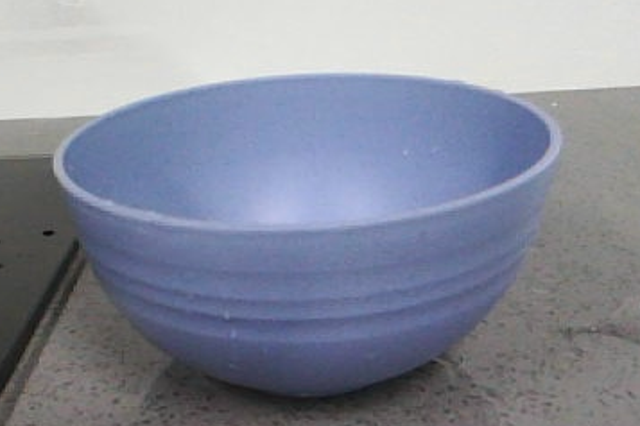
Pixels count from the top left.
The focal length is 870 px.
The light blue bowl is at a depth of 202 millimetres.
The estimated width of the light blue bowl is 123 millimetres.
